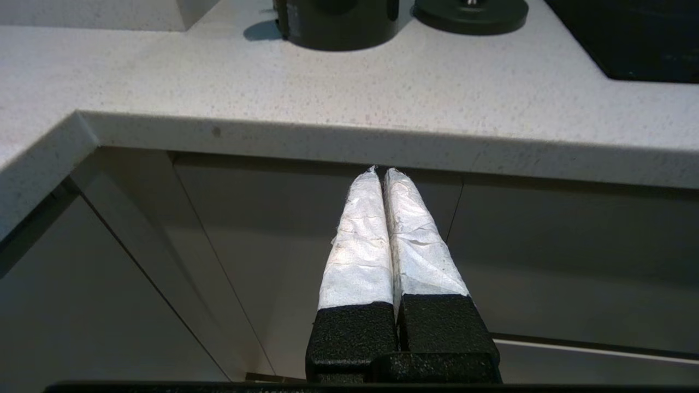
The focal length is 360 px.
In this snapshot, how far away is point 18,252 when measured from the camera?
0.30m

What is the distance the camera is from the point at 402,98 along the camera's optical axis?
30.7 centimetres

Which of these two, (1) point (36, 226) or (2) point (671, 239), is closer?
(1) point (36, 226)

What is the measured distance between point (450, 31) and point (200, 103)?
0.28 m

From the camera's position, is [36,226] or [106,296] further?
[106,296]

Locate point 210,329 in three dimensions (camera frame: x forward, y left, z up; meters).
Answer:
(0.697, 0.279, -0.248)

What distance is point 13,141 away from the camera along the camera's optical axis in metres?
0.28

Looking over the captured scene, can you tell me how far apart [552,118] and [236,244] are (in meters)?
0.39

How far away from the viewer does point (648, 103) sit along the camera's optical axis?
11.52 inches

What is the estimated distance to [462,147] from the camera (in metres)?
0.28

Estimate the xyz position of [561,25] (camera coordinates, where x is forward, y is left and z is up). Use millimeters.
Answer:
(409, -244, 209)

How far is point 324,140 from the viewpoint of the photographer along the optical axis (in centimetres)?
29.7

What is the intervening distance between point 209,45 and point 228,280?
0.35 m

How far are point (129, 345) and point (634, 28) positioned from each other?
0.72m

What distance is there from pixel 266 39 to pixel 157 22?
146mm

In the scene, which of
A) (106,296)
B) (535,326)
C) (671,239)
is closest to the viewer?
(671,239)

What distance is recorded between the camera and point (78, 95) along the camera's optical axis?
0.33 m

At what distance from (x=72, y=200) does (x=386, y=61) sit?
0.34 metres

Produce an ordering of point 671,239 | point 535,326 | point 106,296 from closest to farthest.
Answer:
point 671,239, point 106,296, point 535,326

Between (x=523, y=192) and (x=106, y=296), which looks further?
(x=106, y=296)

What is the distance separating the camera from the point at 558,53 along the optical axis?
360 mm

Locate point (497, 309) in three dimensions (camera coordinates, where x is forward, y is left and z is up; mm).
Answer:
(520, -214, -154)

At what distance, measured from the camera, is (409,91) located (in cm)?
31.3
